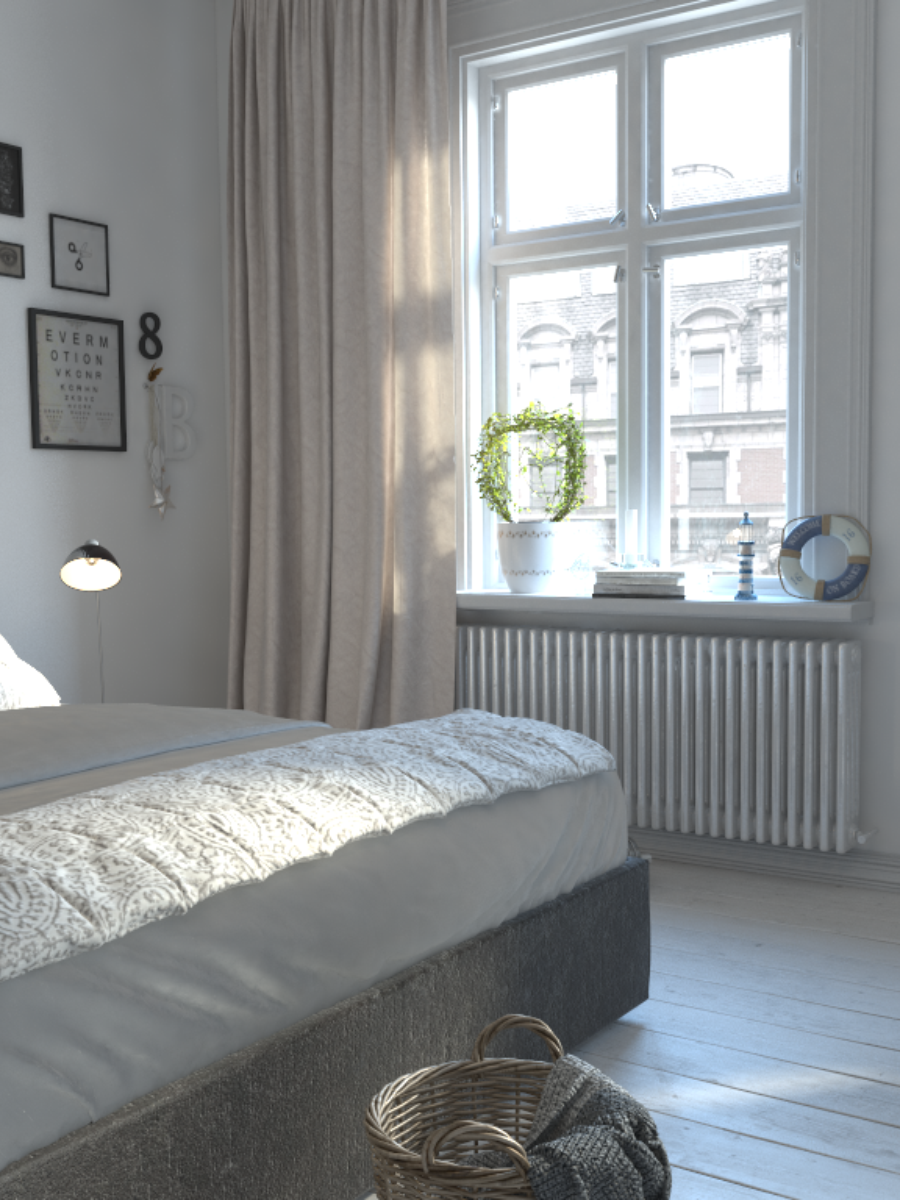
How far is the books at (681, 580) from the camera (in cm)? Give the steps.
Opposite edges: (595, 580), (711, 580)
Physical size ≈ 32.5 cm
Size in pixels = 711 − 595 = 116 px
Focal length ≈ 1390 px
Distance from the camera = focal length × physical size ÷ size in pixels = 1390 × 32.5 ÷ 116 = 389.4 cm
